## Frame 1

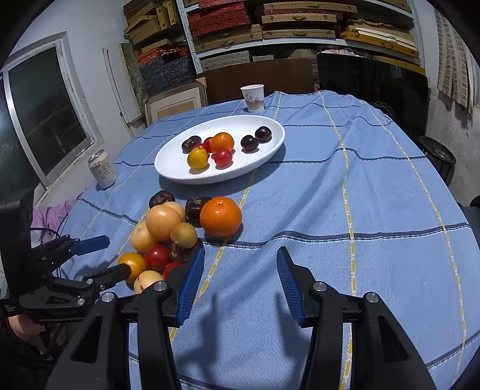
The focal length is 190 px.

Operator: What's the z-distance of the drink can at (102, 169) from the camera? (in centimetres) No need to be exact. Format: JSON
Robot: {"answer_cm": 35}
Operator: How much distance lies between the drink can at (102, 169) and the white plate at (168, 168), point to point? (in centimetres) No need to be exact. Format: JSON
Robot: {"answer_cm": 20}
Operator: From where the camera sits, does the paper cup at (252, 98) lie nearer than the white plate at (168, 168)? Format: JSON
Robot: {"answer": false}
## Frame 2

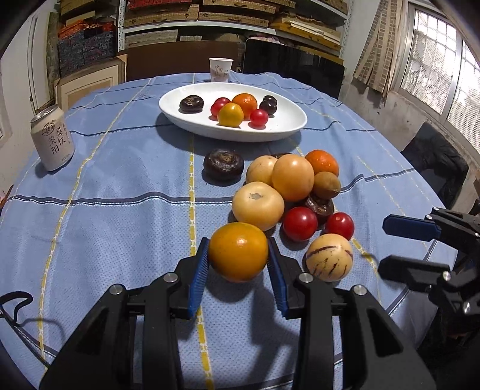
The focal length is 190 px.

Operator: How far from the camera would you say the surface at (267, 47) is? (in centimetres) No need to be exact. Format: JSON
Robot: {"answer_cm": 100}
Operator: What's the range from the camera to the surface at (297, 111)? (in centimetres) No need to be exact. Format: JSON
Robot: {"answer_cm": 31}
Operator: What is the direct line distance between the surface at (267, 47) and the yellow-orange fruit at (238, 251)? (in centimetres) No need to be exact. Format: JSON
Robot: {"answer_cm": 145}
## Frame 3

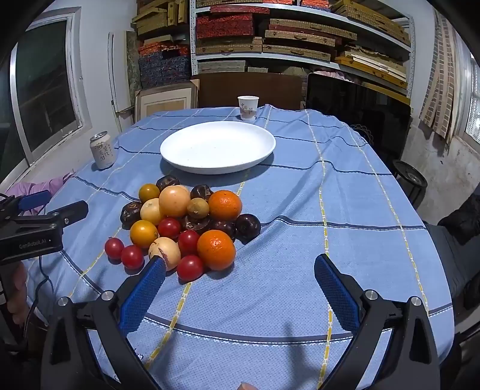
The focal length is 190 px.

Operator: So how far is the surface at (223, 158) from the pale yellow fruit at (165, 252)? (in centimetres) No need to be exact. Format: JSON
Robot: {"answer_cm": 25}
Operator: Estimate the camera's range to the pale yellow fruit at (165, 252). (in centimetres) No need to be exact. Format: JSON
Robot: {"answer_cm": 19}
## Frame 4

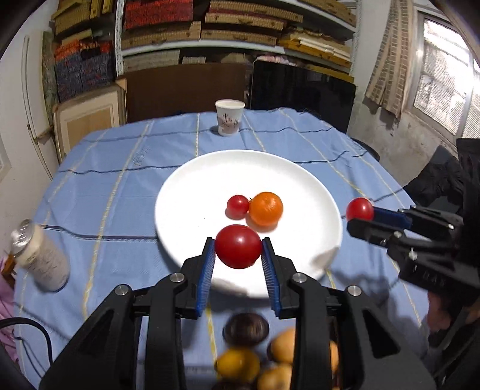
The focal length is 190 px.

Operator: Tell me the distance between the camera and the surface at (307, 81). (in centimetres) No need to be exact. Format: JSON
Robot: {"answer_cm": 110}
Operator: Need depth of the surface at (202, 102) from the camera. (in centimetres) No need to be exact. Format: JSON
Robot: {"answer_cm": 112}
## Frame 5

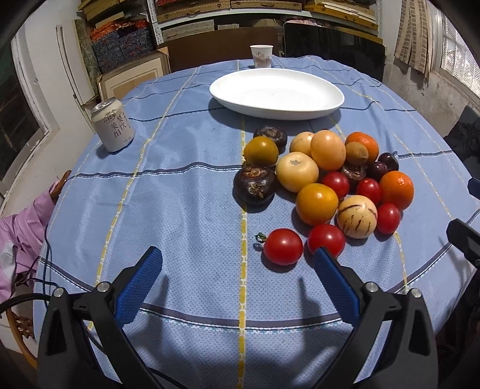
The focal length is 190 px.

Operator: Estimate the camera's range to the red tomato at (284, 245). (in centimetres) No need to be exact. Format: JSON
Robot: {"answer_cm": 13}
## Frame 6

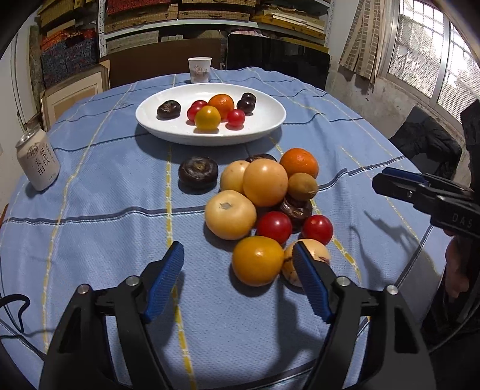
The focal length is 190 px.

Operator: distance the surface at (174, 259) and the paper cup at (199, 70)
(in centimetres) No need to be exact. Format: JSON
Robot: {"answer_cm": 53}
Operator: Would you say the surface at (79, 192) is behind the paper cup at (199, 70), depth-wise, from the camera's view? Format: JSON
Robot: {"answer": false}
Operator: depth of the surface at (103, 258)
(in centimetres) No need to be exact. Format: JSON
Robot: {"answer_cm": 13}
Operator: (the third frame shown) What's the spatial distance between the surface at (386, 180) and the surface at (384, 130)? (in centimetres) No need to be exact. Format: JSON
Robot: {"answer_cm": 129}
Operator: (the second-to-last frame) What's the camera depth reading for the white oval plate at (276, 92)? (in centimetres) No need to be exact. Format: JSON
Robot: {"answer_cm": 33}
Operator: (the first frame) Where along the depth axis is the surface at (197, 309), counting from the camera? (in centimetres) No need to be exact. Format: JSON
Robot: {"answer_cm": 15}
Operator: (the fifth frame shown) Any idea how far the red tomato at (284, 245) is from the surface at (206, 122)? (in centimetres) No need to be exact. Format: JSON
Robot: {"answer_cm": 24}
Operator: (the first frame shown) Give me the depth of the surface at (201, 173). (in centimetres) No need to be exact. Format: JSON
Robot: {"answer_cm": 31}
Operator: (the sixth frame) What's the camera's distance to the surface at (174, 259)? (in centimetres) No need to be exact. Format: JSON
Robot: {"answer_cm": 10}
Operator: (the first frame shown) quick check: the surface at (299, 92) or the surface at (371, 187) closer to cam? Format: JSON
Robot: {"answer": "surface at (371, 187)"}
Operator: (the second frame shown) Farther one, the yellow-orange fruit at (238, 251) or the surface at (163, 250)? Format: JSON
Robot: {"answer": "surface at (163, 250)"}
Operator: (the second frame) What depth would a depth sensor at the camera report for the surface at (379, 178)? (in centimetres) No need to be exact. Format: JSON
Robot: {"answer_cm": 25}
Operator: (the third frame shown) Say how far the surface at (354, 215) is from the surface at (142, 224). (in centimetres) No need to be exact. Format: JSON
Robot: {"answer_cm": 32}
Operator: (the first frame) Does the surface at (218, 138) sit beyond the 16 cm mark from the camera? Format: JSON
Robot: {"answer": true}
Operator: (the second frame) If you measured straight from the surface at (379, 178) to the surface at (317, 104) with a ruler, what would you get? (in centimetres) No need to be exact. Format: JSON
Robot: {"answer_cm": 30}
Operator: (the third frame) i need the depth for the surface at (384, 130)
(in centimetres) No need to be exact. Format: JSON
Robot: {"answer_cm": 110}
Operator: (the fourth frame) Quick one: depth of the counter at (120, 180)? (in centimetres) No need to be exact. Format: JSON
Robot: {"answer_cm": 30}
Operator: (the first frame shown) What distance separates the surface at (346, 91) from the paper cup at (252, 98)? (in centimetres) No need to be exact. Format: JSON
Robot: {"answer_cm": 94}
